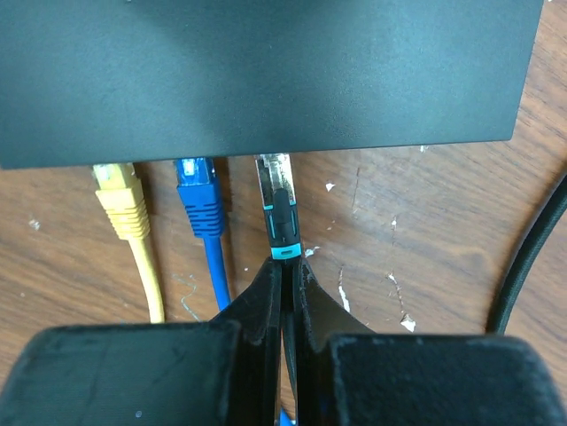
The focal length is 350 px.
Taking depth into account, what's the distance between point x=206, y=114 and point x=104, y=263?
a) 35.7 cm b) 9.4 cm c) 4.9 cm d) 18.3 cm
b
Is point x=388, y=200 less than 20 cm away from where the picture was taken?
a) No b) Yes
b
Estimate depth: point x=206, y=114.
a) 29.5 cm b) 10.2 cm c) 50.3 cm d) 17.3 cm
b
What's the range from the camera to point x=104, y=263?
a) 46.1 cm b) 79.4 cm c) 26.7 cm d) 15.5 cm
d
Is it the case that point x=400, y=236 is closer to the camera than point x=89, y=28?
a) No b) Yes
a
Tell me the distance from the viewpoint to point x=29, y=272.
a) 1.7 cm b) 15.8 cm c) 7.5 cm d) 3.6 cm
b
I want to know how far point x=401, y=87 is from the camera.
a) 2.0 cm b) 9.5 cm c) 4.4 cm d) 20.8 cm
b
